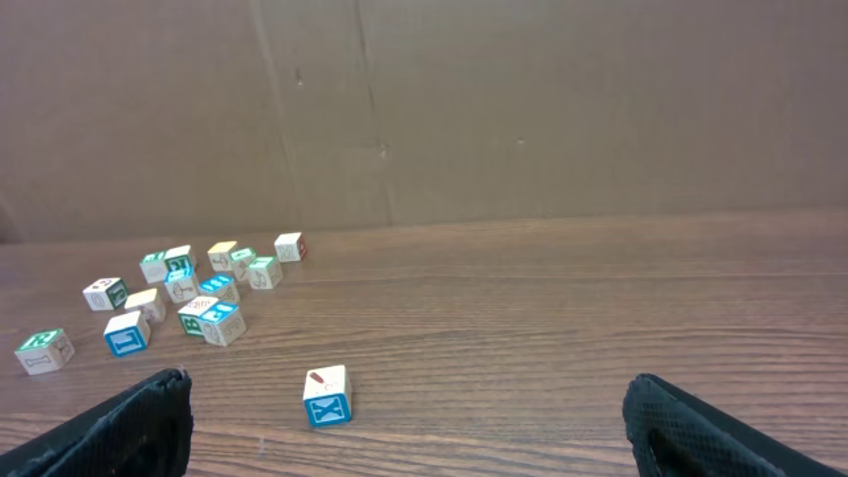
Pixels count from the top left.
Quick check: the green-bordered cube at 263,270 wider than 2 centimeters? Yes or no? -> yes
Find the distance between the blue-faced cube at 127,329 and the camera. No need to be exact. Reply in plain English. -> It's 43 centimeters away.
